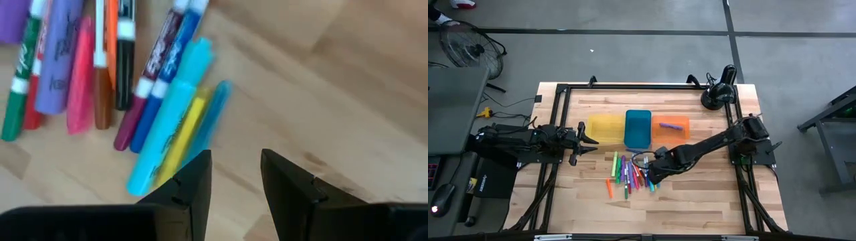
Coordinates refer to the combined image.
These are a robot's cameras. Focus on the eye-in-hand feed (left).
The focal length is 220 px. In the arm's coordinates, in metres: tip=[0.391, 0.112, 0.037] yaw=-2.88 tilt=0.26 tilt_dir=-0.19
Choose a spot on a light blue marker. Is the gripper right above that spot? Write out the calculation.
Light blue marker: pixel (170, 117)
Spot straight below the gripper: (249, 129)
Gap right in the image ~ -0.054 m
Gap up in the image ~ 0.009 m
Image right, in the arm's axes = (cos(yaw), sin(yaw)) = (cos(-2.88), sin(-2.88)) = (-0.966, -0.259)
Image up, in the arm's axes = (-sin(yaw), cos(yaw)) = (0.259, -0.966)
Move = gap right * image right + gap up * image up = -0.054 * (-0.966, -0.259) + 0.009 * (0.259, -0.966) = (0.054, 0.005) m
Target = tip + move = (0.391, 0.112) + (0.054, 0.005) = (0.445, 0.117) m
Length of the move = sqrt(0.054**2 + 0.005**2) = 0.054 m
Lined up (within 0.02 m)? 0.054 >= 0.02, so no
